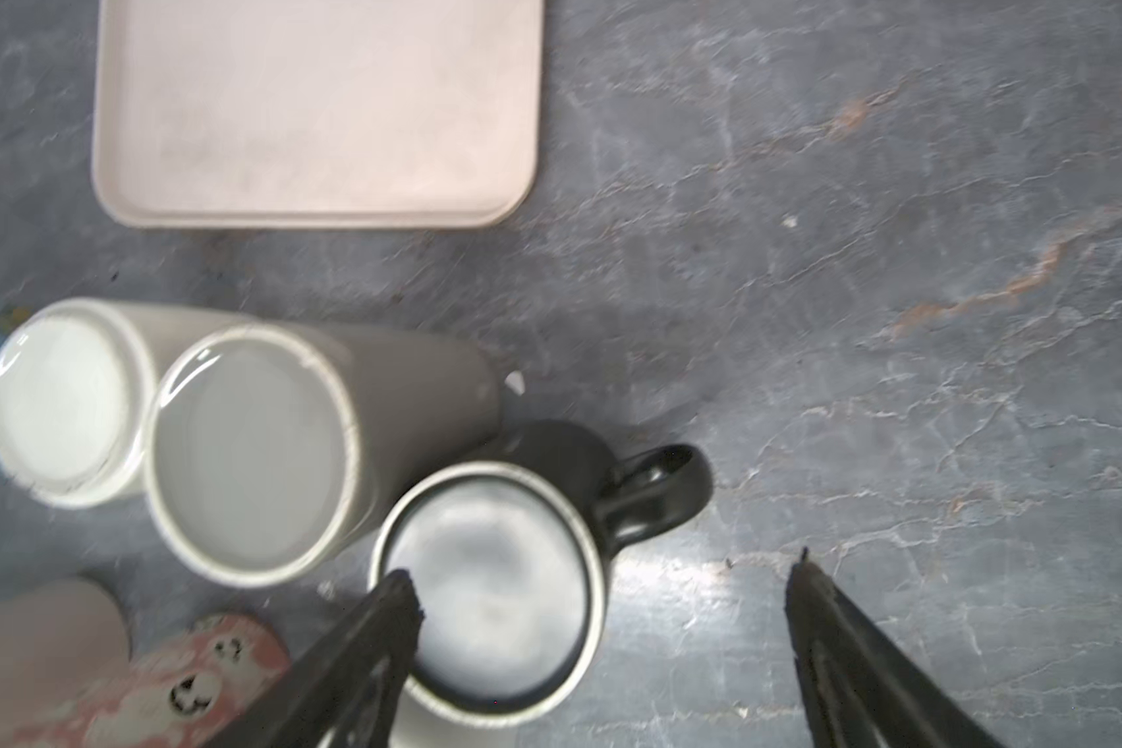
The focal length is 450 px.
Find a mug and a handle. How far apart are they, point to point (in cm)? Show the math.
Mug: at (510, 530), depth ≈ 14.3 cm
Handle: at (659, 492), depth ≈ 16.1 cm
Gap across the image ≈ 5.0 cm
Depth gap = 16.1 − 14.3 = 1.8 cm
Distance = √(gap across the image² + depth gap²) = √(5.0² + 1.8²) = 5.3 cm
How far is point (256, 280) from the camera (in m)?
0.264
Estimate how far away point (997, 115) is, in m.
0.217
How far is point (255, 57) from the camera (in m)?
0.263
